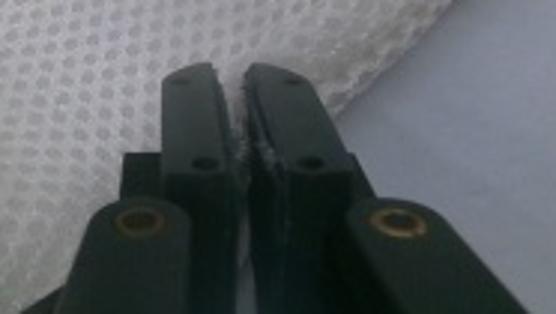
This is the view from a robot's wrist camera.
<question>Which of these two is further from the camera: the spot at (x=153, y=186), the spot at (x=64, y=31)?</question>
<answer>The spot at (x=64, y=31).</answer>
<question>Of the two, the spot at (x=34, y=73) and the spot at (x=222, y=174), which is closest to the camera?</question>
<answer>The spot at (x=222, y=174).</answer>
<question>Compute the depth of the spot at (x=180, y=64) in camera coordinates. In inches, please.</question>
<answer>5.0 in.</answer>
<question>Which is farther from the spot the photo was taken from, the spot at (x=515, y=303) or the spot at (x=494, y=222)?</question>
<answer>The spot at (x=494, y=222).</answer>
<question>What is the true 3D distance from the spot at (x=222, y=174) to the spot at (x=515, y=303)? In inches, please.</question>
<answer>1.3 in.</answer>
